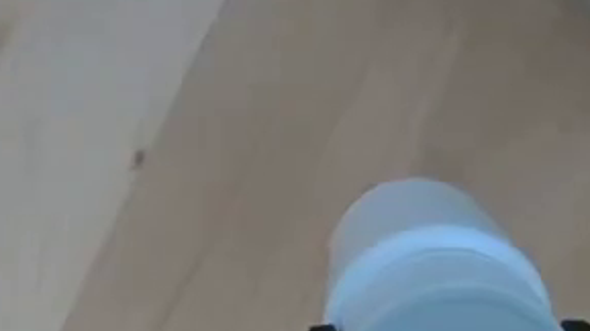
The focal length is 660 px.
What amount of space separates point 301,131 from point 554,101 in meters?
0.086

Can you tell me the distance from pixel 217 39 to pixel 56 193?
0.065 metres

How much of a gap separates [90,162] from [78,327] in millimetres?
50

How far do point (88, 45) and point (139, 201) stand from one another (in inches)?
1.84

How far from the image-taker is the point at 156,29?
0.672ft

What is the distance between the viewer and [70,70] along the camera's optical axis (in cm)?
20.3

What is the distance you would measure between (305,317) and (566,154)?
0.343ft

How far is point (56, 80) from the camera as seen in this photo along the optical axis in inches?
7.97

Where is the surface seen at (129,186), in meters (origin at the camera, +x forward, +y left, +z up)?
(0.205, 0.048, -0.007)

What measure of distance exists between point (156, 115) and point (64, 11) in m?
0.038

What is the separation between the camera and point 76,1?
0.202m

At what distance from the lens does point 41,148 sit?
203mm

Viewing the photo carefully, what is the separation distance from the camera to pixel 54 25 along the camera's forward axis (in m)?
0.202

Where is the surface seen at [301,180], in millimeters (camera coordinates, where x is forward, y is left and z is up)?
(210, -3, -5)

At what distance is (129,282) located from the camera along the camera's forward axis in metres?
0.206

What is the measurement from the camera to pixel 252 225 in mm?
209

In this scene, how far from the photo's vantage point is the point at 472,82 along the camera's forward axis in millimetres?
214

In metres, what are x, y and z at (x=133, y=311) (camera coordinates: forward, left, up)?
(0.206, 0.048, -0.045)
